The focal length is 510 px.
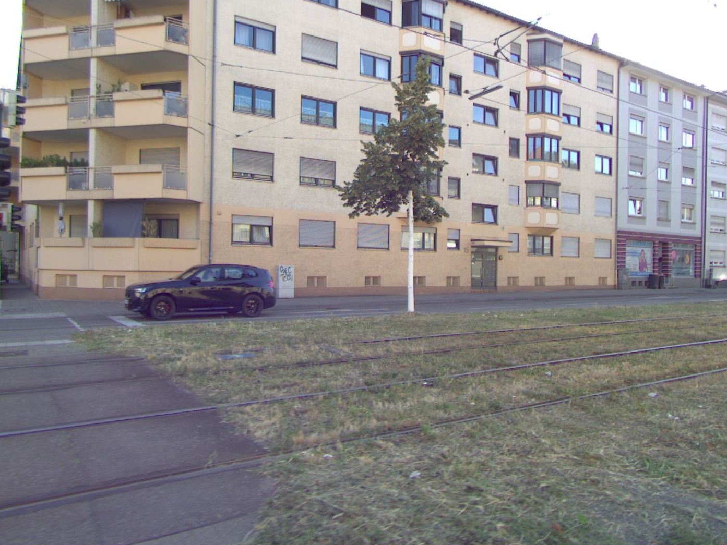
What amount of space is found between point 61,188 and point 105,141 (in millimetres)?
2565

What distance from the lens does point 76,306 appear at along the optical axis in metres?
16.7

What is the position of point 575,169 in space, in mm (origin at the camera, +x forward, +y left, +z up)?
(35342, -14004, 6584)

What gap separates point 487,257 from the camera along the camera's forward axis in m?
30.8

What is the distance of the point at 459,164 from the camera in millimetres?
29289

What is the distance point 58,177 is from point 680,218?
44.3 m

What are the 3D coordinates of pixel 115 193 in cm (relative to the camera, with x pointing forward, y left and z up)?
(1948, 981, 298)

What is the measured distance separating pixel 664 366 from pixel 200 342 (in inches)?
275

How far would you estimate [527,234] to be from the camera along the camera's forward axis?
1299 inches

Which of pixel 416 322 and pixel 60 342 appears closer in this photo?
pixel 60 342

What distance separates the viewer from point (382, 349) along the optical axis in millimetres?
8537

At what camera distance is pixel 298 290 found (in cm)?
2360

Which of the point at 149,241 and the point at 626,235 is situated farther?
the point at 626,235

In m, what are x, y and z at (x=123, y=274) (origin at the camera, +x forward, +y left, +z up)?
(19.57, 9.47, -0.06)

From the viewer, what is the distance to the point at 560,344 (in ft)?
30.9

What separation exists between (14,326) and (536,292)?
25.1 meters

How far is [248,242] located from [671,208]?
35.6m

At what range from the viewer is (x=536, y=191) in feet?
105

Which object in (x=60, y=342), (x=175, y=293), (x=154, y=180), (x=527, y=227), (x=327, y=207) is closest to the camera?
(x=60, y=342)

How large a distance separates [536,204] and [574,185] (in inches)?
197

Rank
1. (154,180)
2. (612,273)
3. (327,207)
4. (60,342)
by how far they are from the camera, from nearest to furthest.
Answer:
(60,342) → (154,180) → (327,207) → (612,273)

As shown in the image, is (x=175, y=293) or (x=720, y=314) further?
(x=720, y=314)

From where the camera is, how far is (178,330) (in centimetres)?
978
